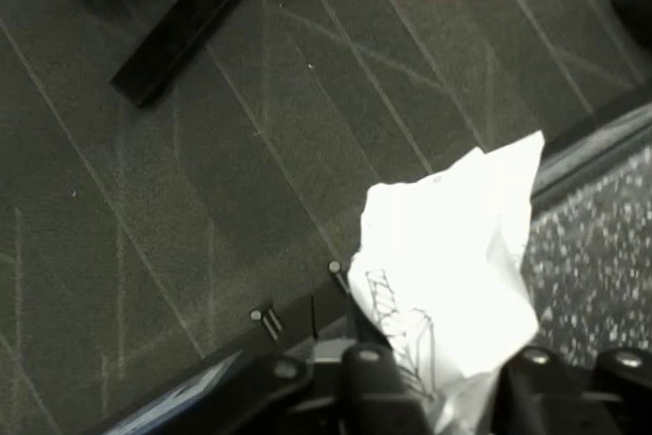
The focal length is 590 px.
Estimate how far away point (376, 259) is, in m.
0.144
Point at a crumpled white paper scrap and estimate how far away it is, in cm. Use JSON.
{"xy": [449, 254], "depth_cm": 13.9}
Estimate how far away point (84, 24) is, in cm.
110.7
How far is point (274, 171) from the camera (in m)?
1.099
